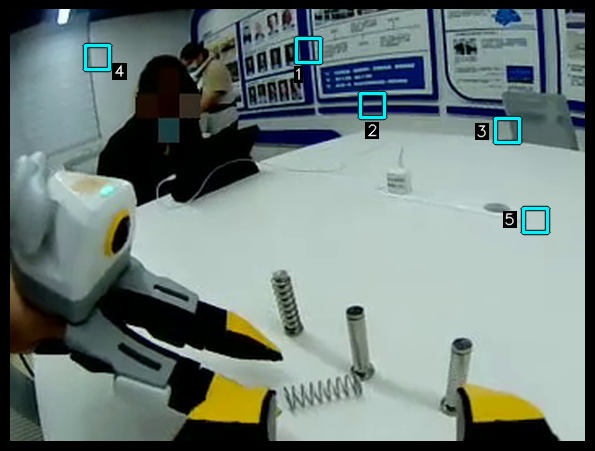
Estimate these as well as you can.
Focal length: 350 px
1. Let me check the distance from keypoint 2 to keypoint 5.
2.40 metres.
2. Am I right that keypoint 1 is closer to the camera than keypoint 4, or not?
Yep.
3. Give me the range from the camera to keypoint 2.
2.58 metres.
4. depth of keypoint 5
0.39 metres.
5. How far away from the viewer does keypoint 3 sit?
1.83 metres.
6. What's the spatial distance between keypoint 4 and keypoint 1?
3.02 metres.
